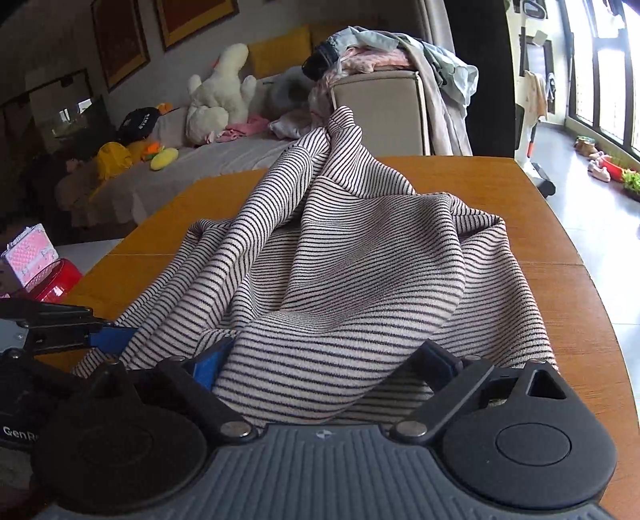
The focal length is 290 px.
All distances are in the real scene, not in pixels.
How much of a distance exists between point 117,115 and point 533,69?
4425 millimetres

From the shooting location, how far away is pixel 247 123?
1.300 meters

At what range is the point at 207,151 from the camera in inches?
47.34

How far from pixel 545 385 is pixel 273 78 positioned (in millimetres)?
1587

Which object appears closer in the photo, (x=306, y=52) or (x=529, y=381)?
(x=529, y=381)

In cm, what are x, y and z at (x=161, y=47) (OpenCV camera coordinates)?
(-119.6, -165.4, 149.1)

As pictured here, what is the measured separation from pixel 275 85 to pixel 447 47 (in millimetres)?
818

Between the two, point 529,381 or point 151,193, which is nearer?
point 529,381

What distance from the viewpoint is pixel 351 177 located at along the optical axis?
25.5 cm

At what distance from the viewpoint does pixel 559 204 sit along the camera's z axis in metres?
1.191

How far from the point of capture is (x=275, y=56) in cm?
129.8

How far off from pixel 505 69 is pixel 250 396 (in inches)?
53.76

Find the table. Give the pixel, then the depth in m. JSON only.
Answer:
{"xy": [560, 248], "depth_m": 0.198}

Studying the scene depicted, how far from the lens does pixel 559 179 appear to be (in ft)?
4.662

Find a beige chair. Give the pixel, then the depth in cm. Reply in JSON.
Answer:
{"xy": [380, 112], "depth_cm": 69.8}

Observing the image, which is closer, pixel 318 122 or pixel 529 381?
pixel 529 381

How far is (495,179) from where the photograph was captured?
0.318 meters

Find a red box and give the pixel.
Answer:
(36, 268)

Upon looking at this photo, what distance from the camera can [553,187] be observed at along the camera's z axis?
122.1 centimetres

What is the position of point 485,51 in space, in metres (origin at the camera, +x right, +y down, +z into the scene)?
(0.642, -0.864, 0.806)
